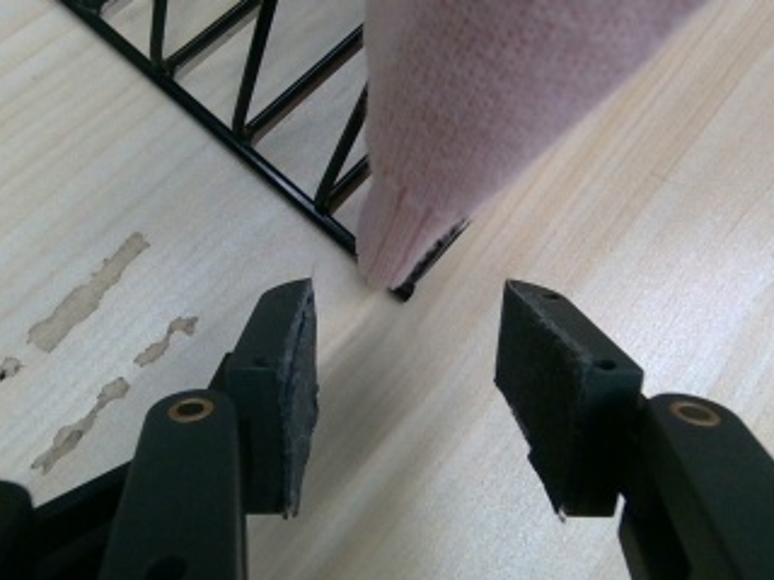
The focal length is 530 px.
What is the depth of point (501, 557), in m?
0.133
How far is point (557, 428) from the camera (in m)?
0.080
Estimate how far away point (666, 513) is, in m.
0.063
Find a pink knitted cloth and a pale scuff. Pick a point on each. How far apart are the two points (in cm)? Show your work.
Pink knitted cloth: at (492, 68), depth ≈ 6.9 cm
Pale scuff: at (78, 305), depth ≈ 13.9 cm
Offset in the image plane ≈ 9.8 cm
Depth offset = 13.9 - 6.9 = 7.0 cm
Distance = √(offset in the image plane² + depth offset²) = √(9.8² + 7.0²) = 12.0 cm
